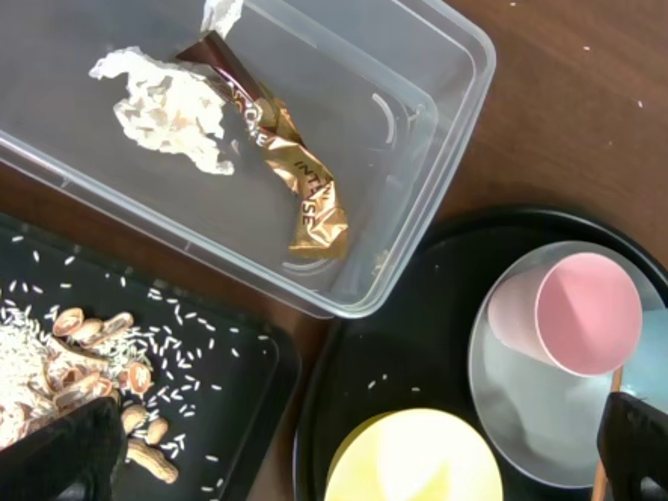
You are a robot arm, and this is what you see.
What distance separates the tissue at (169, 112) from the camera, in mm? 305 mm
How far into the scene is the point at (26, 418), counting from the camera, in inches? 11.9 in
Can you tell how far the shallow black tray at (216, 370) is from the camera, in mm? 332 mm
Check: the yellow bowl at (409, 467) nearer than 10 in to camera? No
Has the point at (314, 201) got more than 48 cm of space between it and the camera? No
